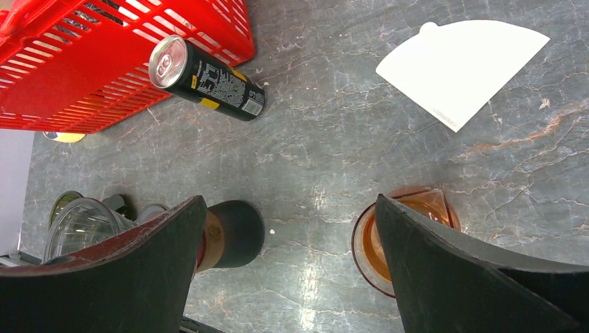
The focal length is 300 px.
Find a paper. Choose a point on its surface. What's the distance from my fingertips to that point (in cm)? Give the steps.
Where the fingertips would meet: pixel (289, 202), depth ≈ 14.9 cm
Paper: pixel (451, 67), depth ≈ 31.9 cm
Forward = object depth - fingertip depth = 31.9 - 14.9 = 17.0 cm
Right of the fingertips ≈ 17.2 cm
Down from the fingertips ≈ -12.5 cm
Distance = sqrt(forward^2 + right^2 + down^2) = sqrt(17.0^2 + 17.2^2 + (-12.5)^2) = 27.2 cm
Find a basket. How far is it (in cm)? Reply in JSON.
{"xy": [76, 44], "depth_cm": 30.2}
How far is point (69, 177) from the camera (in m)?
0.601
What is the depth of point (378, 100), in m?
0.352
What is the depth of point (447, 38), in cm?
32.3
